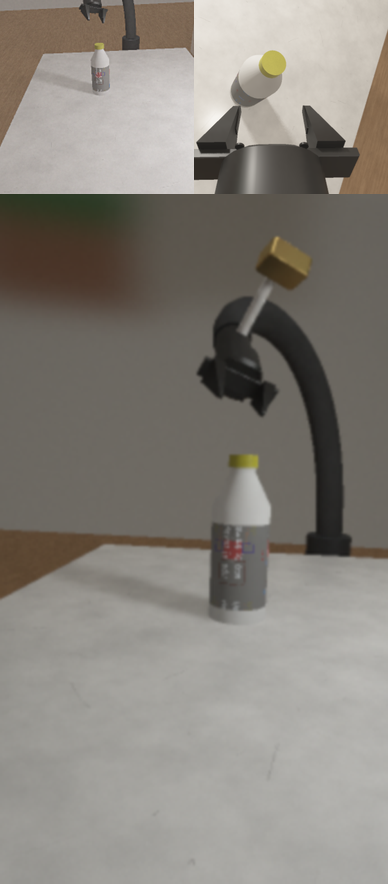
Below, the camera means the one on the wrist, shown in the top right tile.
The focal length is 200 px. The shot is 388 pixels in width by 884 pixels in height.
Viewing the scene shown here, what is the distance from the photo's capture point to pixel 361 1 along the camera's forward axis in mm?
558

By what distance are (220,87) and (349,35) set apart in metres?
0.349

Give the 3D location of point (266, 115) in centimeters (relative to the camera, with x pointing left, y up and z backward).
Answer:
(4.8, -3.8, -39.1)

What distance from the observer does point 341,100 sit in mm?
470

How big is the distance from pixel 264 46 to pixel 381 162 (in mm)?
1214

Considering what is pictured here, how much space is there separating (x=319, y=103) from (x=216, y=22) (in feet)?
0.895

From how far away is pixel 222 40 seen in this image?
15.05 inches

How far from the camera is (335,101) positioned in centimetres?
46.3

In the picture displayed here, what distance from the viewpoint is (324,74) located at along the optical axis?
1.522 feet

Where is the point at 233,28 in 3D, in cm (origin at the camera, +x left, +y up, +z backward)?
(11.7, 13.7, -39.5)

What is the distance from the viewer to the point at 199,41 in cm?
36.4

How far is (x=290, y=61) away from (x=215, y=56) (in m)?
0.156

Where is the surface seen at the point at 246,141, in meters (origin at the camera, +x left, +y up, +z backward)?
(0.083, -0.083, -0.366)

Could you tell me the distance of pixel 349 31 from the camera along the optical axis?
1.705 ft

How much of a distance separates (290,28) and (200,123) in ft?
0.913

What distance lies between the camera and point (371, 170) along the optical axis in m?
1.268

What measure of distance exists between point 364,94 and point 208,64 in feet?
1.202

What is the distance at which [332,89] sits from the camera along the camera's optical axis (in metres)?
0.465
